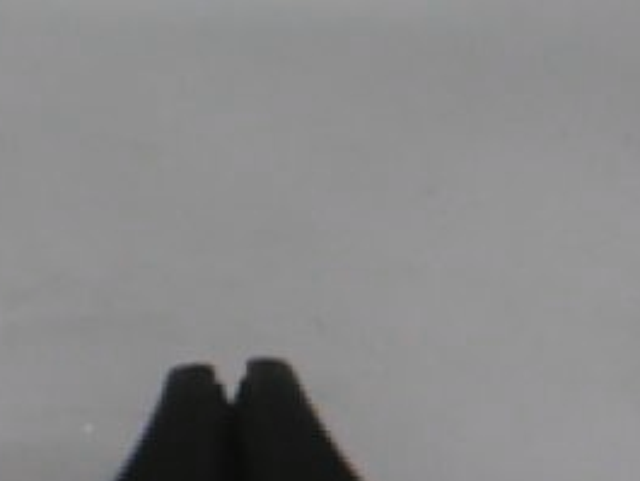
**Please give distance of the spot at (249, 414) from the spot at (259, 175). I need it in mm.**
Roughly 121 millimeters.

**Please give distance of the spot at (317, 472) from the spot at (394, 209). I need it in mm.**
Roughly 132 millimeters.

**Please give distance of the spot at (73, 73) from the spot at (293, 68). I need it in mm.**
Roughly 42 millimeters.

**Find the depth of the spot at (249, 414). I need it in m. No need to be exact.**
Roughly 0.10 meters.

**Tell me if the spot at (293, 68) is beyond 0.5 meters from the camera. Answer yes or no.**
No.

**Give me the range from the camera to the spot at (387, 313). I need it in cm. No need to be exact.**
Roughly 22 centimeters.

